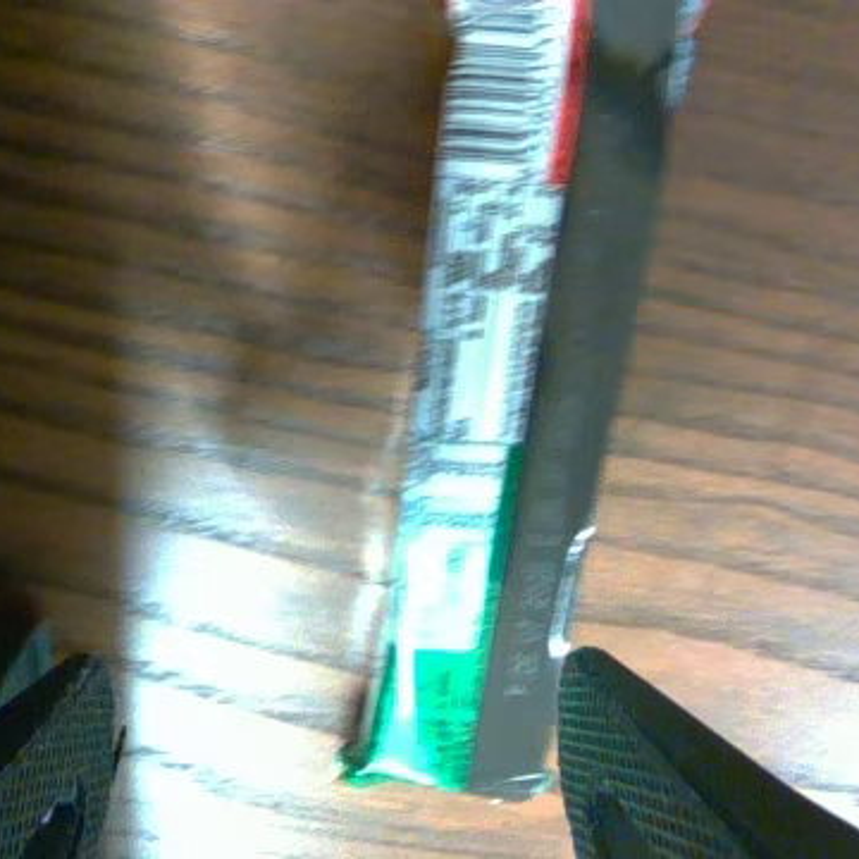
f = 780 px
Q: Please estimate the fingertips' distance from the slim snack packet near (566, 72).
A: 83 millimeters
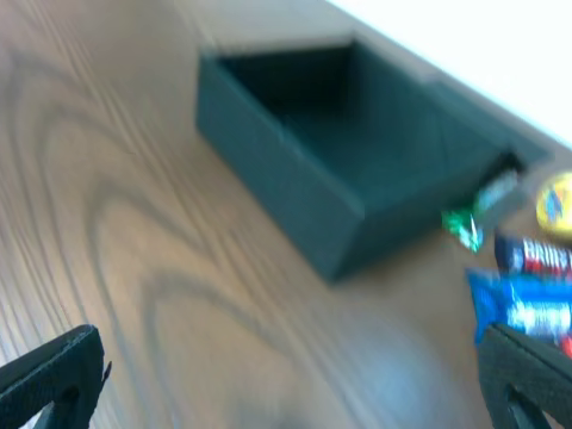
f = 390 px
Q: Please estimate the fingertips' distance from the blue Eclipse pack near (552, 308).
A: 246 millimeters
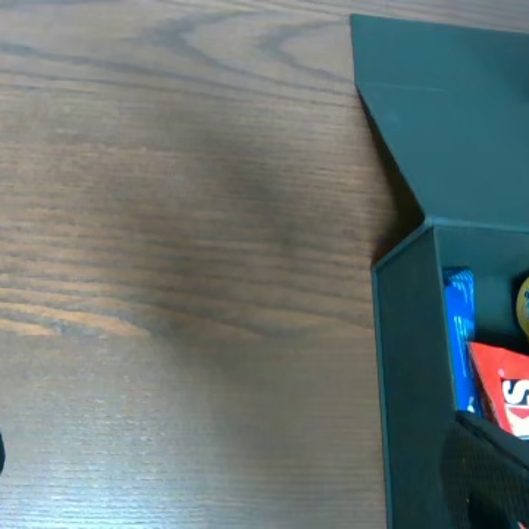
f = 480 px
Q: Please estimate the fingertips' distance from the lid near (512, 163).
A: 331 millimeters
